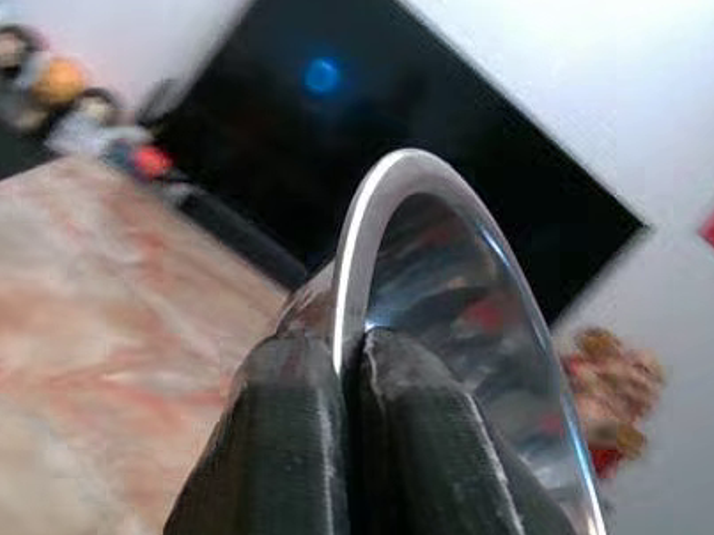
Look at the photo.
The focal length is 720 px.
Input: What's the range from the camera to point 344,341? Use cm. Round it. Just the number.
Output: 10
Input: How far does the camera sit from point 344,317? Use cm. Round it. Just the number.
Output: 10
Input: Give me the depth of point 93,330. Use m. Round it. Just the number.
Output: 0.48
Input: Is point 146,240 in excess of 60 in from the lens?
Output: no
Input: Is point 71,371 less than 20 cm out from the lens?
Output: no
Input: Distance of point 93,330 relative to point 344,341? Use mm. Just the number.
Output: 421
